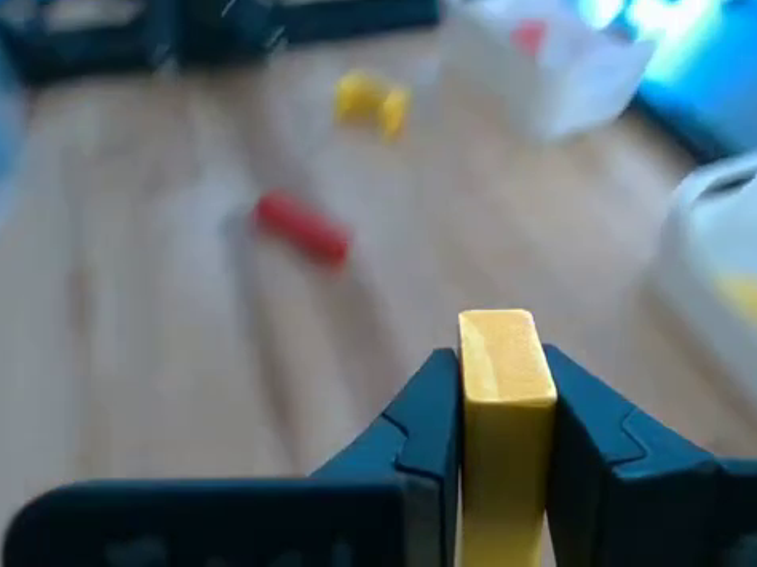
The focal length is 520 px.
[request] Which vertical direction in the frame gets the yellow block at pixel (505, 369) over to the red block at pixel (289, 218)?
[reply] Up.
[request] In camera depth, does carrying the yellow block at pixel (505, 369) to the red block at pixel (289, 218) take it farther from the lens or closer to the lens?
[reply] Farther.
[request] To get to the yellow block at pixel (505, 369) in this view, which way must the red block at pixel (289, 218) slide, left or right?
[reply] Right.
